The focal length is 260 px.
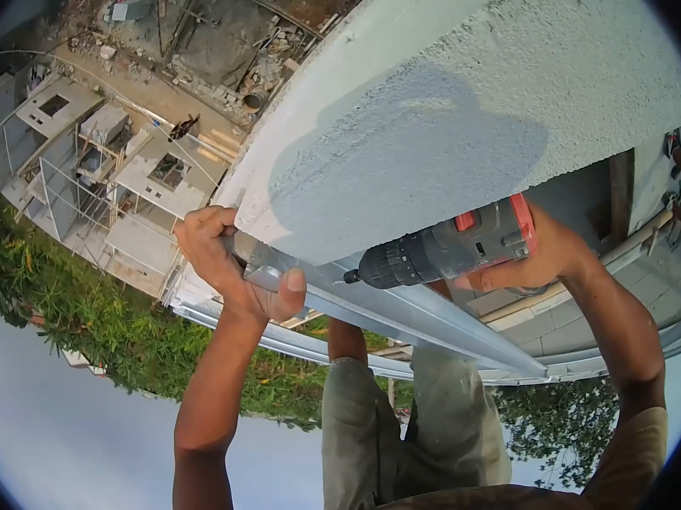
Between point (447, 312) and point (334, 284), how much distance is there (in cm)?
23.9

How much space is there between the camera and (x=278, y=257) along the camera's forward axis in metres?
0.239

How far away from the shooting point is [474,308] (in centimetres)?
175.2

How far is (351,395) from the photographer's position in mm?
539

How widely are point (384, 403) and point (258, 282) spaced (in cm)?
46.5

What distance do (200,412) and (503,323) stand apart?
161.5 centimetres

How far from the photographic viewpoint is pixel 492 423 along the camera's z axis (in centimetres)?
31.3

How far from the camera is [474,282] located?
0.182 metres

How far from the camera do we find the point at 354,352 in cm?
65.2

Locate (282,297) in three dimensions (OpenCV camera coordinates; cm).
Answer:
(-4.4, 3.2, 19.4)

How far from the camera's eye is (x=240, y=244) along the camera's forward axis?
8.74 inches

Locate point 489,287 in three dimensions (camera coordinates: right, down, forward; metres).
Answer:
(0.112, 0.025, 0.173)

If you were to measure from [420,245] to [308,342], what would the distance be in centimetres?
103.7

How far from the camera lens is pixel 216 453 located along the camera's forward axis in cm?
23.6

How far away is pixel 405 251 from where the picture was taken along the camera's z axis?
0.622 ft

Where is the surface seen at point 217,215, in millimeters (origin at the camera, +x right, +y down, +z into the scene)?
(-93, -30, 182)
